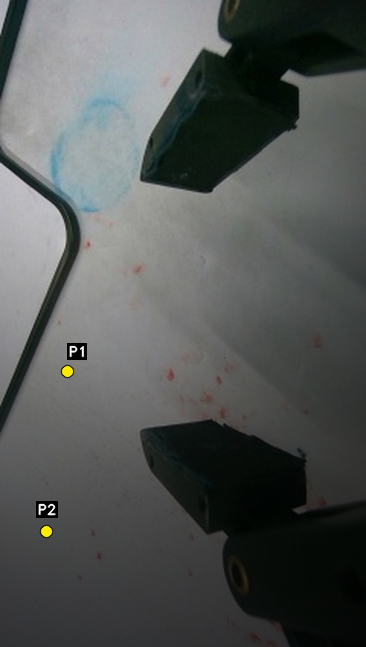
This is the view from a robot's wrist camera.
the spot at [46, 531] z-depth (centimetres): 18.7
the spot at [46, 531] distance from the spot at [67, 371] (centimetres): 10.0
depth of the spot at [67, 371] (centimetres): 16.3
